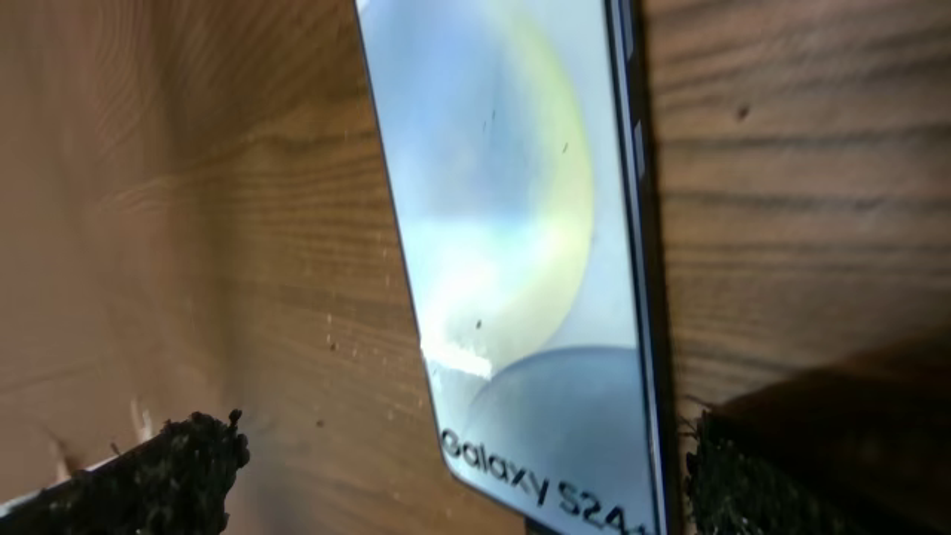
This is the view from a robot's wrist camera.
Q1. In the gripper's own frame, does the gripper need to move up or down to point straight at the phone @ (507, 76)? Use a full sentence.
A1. In the tool frame, the vertical direction toward the phone @ (507, 76) is up.

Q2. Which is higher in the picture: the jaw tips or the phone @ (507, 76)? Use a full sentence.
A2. The phone @ (507, 76) is higher in the picture.

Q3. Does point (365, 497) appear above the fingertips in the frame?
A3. No.

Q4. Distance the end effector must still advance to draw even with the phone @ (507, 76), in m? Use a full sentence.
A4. To be level with the phone @ (507, 76), the gripper must still advance 0.035m.

